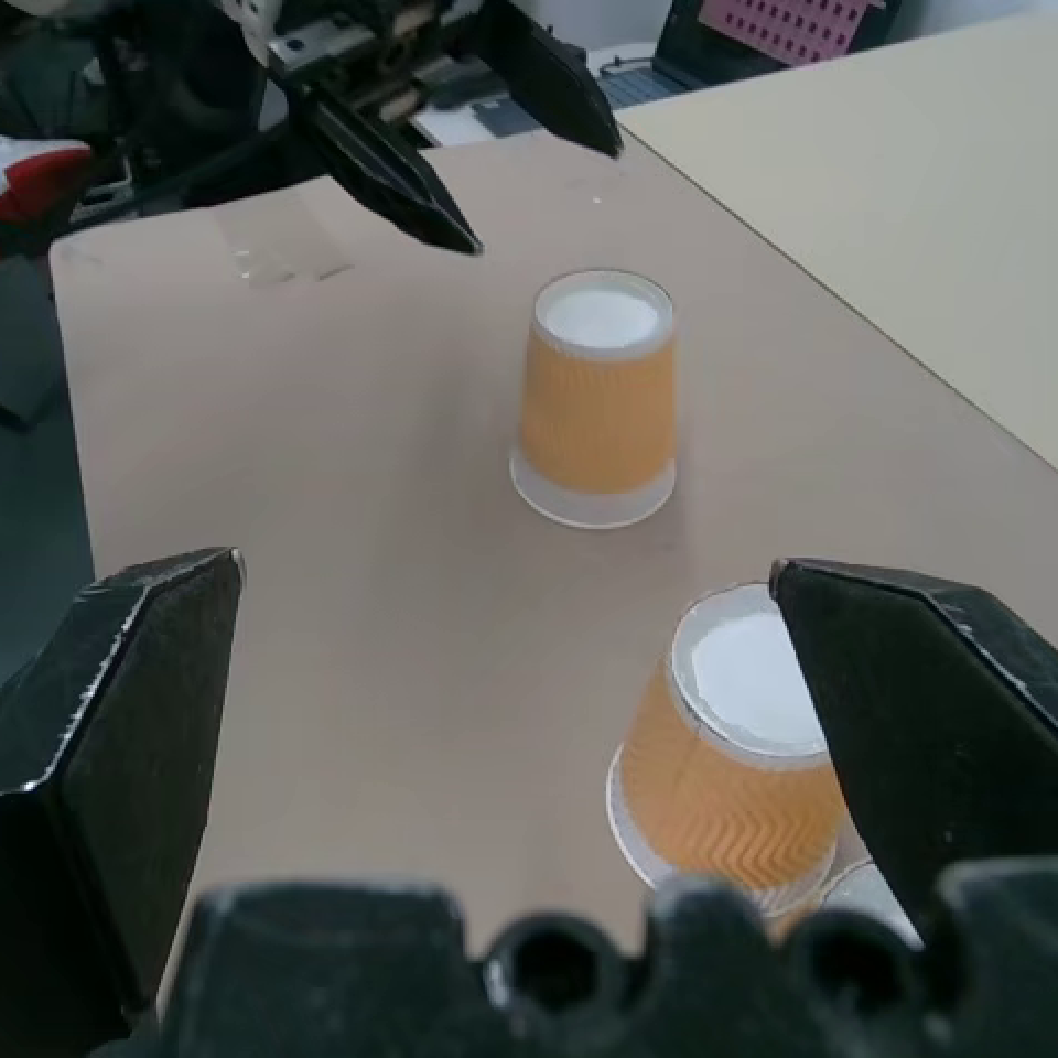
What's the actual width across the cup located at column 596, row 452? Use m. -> 0.057 metres
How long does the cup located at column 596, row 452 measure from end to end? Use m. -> 0.101 metres
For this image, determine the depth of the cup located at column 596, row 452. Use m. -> 0.334 metres
